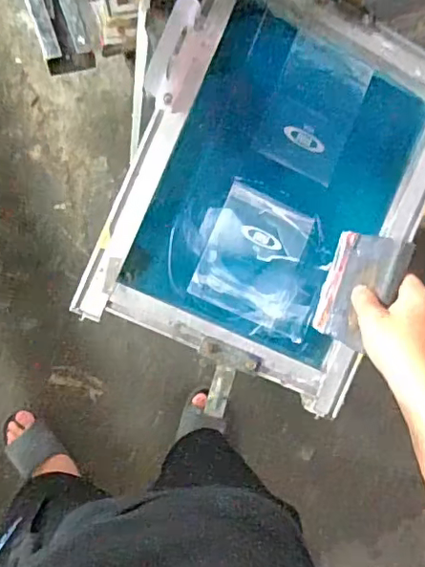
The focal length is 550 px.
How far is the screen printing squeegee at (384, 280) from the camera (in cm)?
60.8
